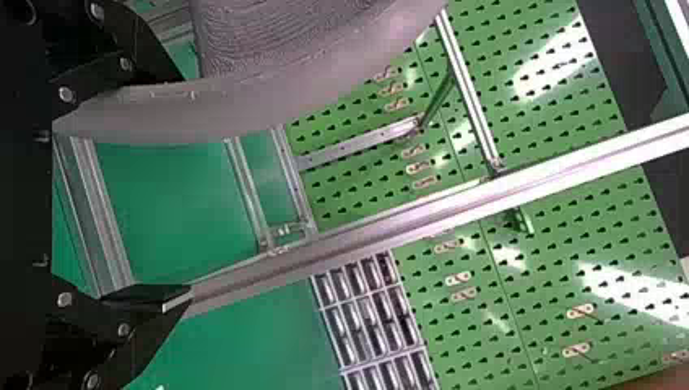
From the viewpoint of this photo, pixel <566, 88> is 1040 millimeters away.
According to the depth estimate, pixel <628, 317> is 1004 millimeters from the camera.
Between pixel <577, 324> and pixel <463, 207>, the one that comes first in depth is pixel <463, 207>.
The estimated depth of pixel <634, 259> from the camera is 1011 millimeters.
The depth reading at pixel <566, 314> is 1014 millimeters.
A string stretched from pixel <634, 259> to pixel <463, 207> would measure 1115 millimeters.
